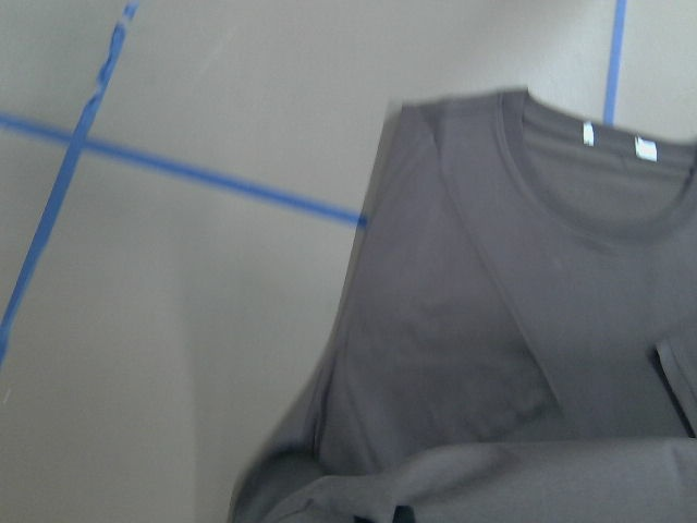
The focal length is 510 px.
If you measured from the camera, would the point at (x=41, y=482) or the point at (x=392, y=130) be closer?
the point at (x=41, y=482)
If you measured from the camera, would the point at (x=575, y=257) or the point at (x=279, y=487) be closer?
the point at (x=279, y=487)
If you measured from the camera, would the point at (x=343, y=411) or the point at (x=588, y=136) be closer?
the point at (x=343, y=411)
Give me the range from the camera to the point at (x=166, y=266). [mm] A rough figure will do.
353 millimetres
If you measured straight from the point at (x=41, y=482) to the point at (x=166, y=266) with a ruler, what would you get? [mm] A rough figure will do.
155 millimetres
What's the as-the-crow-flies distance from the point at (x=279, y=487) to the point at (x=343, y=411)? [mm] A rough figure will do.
65 millimetres
